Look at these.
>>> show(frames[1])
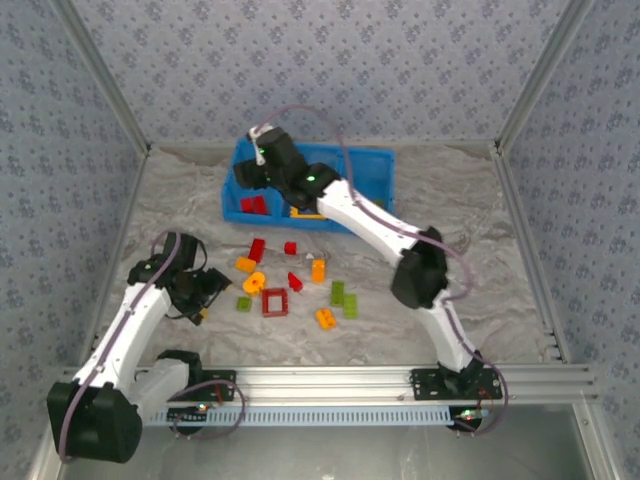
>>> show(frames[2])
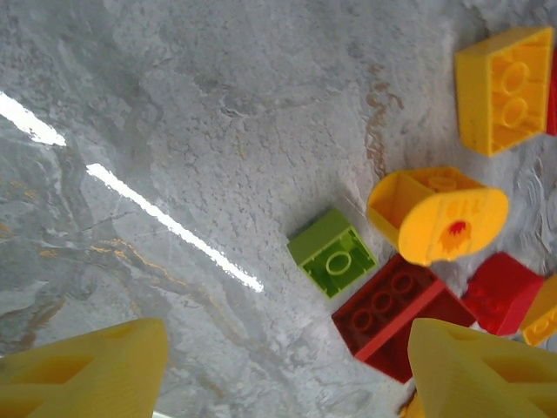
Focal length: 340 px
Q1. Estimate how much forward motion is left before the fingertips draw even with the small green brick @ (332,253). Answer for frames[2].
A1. 70 mm

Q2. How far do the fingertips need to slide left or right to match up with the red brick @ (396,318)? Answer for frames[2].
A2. 59 mm to the right

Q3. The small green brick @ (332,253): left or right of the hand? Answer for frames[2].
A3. Right

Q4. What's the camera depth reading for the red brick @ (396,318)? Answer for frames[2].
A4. 183 mm

